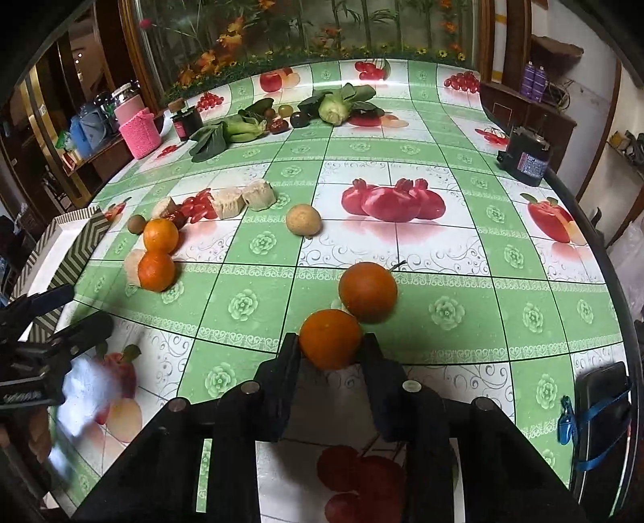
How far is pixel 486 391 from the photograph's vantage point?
0.341 ft

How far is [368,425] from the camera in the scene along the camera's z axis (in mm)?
104

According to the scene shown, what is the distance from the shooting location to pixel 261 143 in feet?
0.961

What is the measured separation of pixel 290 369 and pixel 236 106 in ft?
1.874

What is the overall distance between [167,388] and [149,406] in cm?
2.1

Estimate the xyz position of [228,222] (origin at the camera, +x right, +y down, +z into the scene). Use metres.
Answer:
(-0.087, -0.047, 0.200)

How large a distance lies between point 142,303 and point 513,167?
0.396 meters

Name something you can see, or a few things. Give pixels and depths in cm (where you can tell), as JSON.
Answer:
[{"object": "small orange", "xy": [330, 338], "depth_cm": 11.1}, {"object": "phone", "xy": [603, 386]}, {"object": "darker orange", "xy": [367, 291], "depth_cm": 11.9}]

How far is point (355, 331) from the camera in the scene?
11.6 centimetres

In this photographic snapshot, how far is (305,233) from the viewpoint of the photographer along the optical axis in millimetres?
172

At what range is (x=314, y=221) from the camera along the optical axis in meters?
0.167

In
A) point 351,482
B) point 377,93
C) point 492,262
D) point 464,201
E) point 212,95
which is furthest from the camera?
point 212,95

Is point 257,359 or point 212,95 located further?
point 212,95

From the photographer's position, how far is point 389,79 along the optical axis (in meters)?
0.364

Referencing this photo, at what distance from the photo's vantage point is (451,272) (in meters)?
0.151

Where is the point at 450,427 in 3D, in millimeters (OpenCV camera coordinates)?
(40, 50, 63)

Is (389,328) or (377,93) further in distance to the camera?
(377,93)

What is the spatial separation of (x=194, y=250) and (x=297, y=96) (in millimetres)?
411
